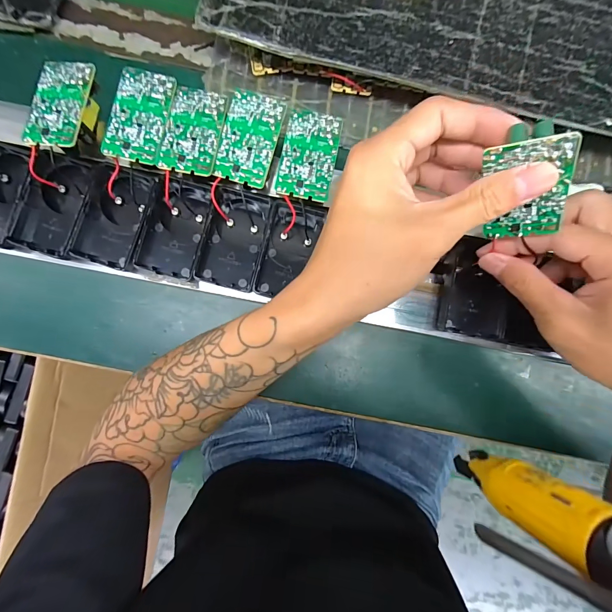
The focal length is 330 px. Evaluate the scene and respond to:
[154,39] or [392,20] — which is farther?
[154,39]

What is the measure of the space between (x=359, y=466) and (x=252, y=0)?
51.0cm

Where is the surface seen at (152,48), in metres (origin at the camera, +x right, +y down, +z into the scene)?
(-0.145, -0.242, 0.303)

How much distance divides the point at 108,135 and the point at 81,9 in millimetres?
197

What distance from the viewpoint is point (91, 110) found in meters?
0.224

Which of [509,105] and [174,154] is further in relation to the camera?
[509,105]

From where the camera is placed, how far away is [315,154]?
0.225m

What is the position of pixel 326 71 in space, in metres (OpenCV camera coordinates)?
(0.017, -0.208, 0.292)

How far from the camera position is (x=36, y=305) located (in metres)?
0.325

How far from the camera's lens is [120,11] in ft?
0.986

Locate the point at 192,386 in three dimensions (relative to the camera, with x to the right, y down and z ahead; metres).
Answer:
(-0.077, 0.054, 0.220)

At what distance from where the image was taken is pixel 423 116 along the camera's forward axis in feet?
0.539

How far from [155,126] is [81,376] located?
290 mm

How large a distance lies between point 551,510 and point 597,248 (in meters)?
0.136

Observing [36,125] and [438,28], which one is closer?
[36,125]

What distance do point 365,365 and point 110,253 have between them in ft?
0.783

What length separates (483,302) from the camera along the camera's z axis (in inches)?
10.62

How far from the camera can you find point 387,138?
0.165 m

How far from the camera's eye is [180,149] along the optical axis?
0.215 meters

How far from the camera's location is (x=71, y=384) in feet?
1.160

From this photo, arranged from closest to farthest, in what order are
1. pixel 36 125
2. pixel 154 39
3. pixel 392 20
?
pixel 36 125, pixel 392 20, pixel 154 39

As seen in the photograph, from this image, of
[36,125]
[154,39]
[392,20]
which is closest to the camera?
[36,125]

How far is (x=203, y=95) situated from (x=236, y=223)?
0.088 meters
